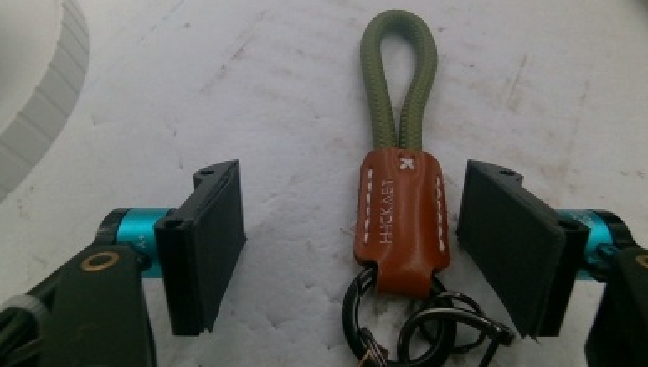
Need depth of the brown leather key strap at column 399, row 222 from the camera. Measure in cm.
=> 9.3 cm.
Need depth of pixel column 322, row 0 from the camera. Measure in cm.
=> 15.3 cm.
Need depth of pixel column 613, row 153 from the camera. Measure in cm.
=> 11.8 cm.
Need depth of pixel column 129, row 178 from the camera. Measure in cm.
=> 11.4 cm.
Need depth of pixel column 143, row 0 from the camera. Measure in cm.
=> 15.3 cm.
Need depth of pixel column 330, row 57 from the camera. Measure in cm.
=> 13.7 cm.
